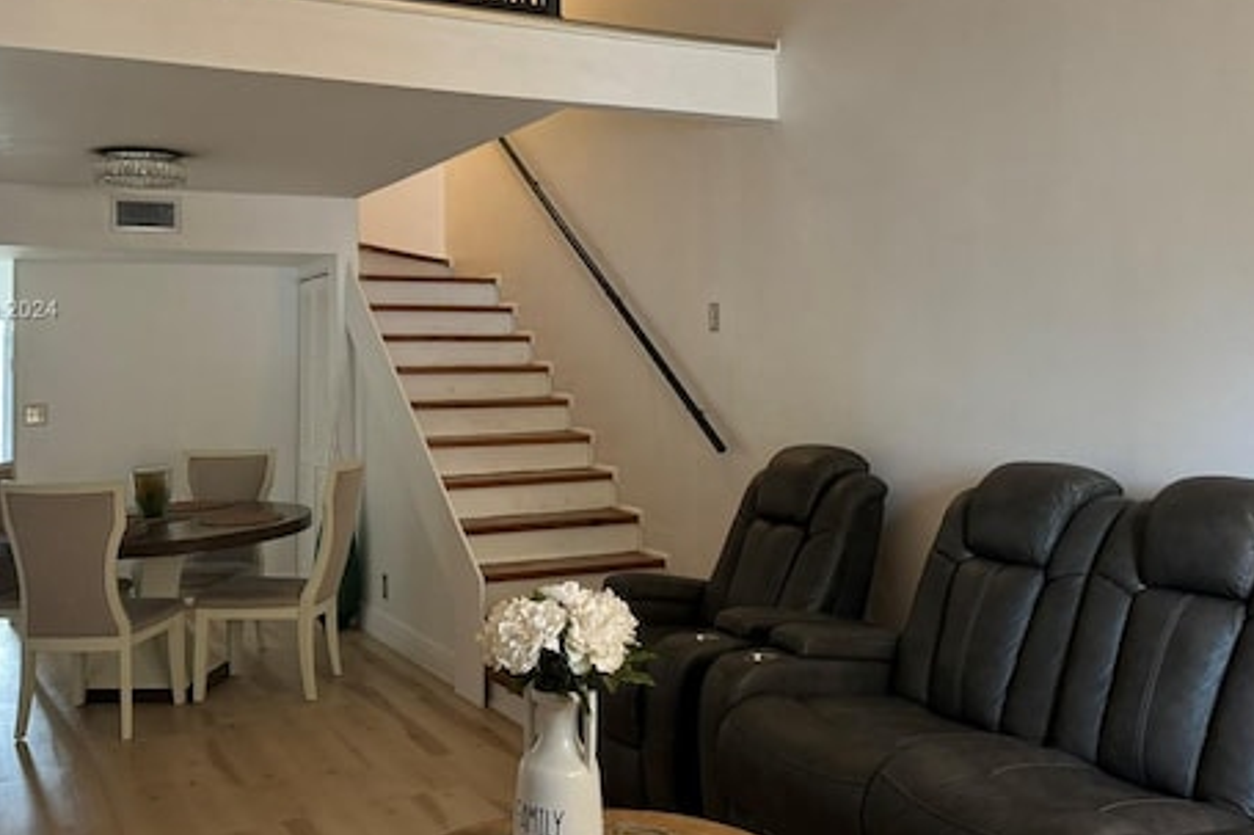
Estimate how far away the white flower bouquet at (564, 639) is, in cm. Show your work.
Edges: (479, 640), (640, 641)
Actual span ≈ 27.3 cm
Span in pixels = √((640 - 479)² + (641 - 640)²) = 161 px
Focal length ≈ 1250 px
Distance = focal length · actual span / span in pixels = 1250 · 27.3 / 161 = 212.0 cm
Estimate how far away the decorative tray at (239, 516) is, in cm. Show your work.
Edges: (199, 516), (269, 513)
Actual span ≈ 31.6 cm
Span in pixels = √((269 - 199)² + (516 - 513)²) = 70 px
Distance = focal length · actual span / span in pixels = 1250 · 31.6 / 70 = 564.3 cm
